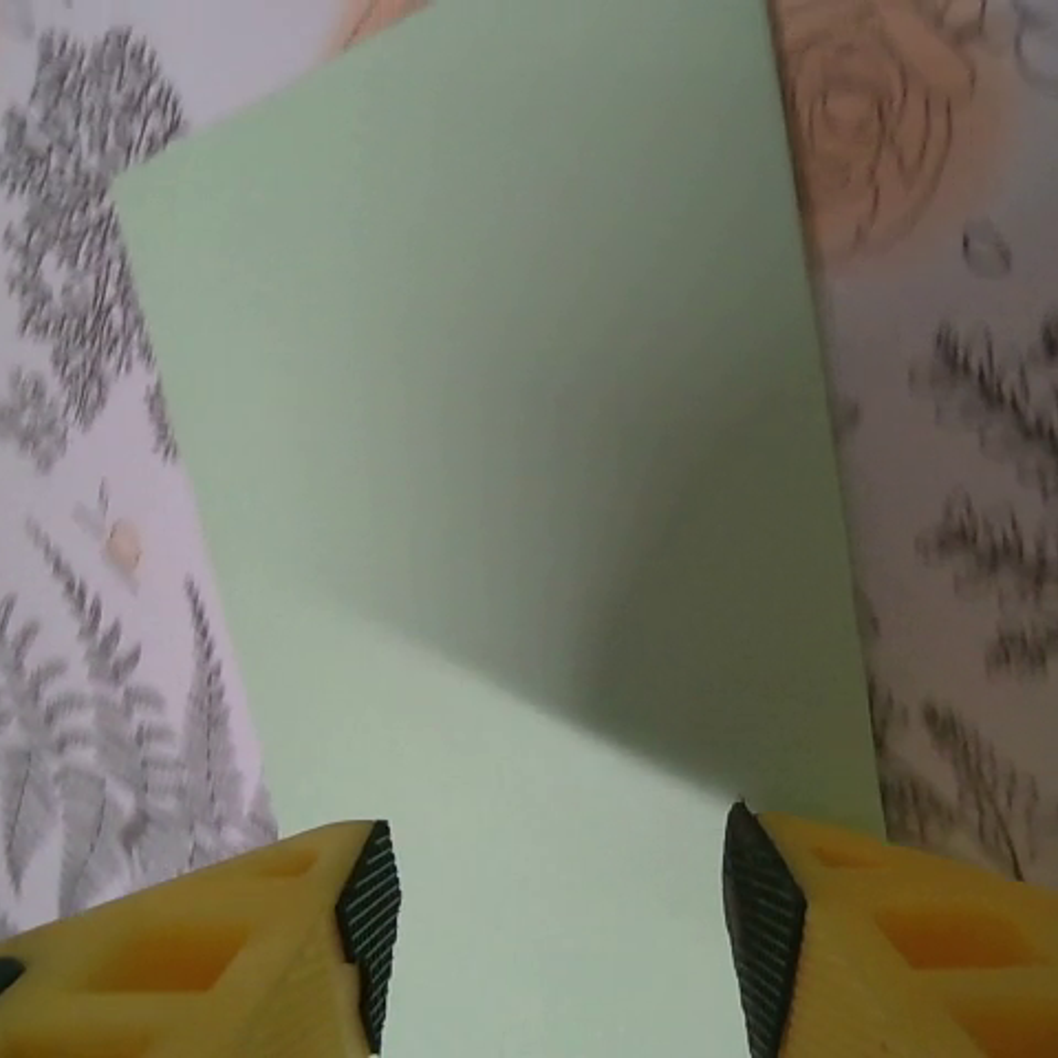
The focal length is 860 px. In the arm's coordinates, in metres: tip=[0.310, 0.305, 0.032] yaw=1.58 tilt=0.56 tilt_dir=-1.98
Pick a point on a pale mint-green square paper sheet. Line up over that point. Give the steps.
Pale mint-green square paper sheet: pixel (474, 298)
Spot straight below the gripper: (633, 781)
Gap right in the picture ≈ -0.020 m
Gap up in the picture ≈ 0.060 m
Picture right, in the arm's axes = (cos(yaw), sin(yaw)) = (cos(1.58), sin(1.58)) = (-0.009, 1.000)
Picture up, in the arm's axes = (-sin(yaw), cos(yaw)) = (-1.000, -0.009)
Move = gap right × picture right + gap up × picture up = -0.020 × (-0.009, 1.000) + 0.060 × (-1.000, -0.009) = (-0.060, -0.021) m
Target = tip + move = (0.310, 0.305) + (-0.060, -0.021) = (0.250, 0.284) m
Length of the move = √((-0.060)² + (-0.021)²) = 0.064 m
Lined up to begin with (within 0.02 m)? 0.064 ≥ 0.02, so no
